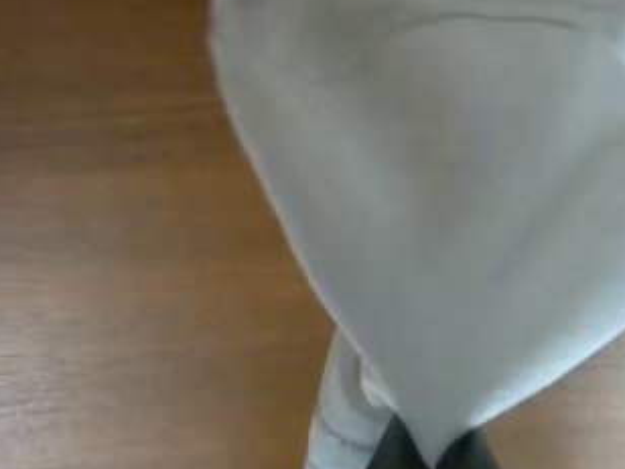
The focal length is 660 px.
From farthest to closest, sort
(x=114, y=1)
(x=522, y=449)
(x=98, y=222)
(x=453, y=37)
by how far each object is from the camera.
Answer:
(x=522, y=449), (x=98, y=222), (x=114, y=1), (x=453, y=37)

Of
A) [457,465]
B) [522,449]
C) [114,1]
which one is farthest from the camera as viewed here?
[522,449]

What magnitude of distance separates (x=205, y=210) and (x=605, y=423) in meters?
0.255

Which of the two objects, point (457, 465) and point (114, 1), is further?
point (114, 1)

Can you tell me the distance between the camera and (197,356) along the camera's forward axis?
0.366 m

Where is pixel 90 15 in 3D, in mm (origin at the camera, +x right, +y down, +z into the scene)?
(-93, -94, 300)

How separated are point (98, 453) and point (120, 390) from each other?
0.147ft

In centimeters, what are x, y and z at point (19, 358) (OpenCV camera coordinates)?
(-14.6, 6.2, 37.3)

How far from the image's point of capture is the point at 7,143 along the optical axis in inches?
12.84

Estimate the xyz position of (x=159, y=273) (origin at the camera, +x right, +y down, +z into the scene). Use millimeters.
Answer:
(-73, 18, 347)

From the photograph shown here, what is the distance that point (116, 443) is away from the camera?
39.2cm

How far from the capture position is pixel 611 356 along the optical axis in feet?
1.141

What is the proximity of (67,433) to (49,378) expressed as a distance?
0.117 ft

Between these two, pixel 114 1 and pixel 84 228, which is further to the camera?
pixel 84 228

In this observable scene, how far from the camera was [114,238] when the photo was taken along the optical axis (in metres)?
0.341

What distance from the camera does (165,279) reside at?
0.348 metres

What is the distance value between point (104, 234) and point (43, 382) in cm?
9.4

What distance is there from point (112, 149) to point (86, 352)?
0.112 m

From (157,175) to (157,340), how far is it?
0.295ft

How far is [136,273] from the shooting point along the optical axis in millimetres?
348

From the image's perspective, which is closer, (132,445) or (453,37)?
(453,37)

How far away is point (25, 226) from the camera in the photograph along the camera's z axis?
34.2 centimetres

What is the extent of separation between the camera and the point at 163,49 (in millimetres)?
303
